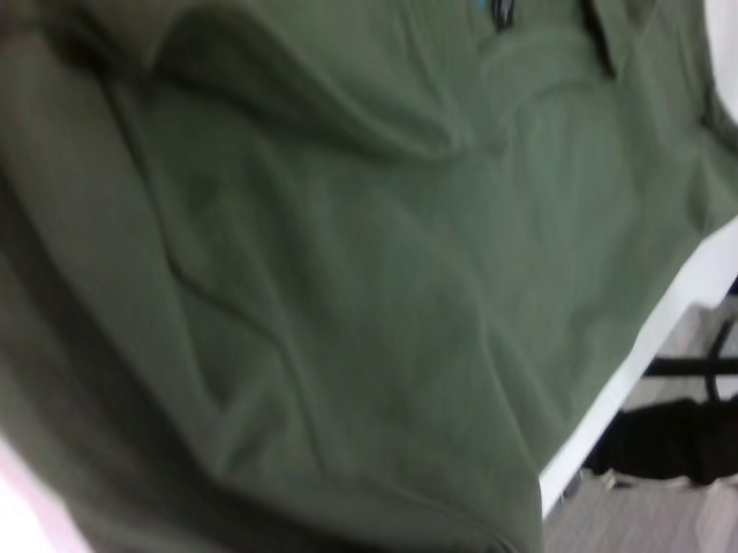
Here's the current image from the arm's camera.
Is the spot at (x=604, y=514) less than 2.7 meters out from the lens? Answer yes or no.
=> yes
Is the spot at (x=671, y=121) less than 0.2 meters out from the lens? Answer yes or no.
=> no
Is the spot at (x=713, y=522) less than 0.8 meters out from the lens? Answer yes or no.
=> no
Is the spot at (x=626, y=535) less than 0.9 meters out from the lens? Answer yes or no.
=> no
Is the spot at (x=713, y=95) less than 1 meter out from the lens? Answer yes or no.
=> yes
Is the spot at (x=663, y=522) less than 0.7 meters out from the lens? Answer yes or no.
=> no
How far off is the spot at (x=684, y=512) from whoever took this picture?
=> 1.46 meters
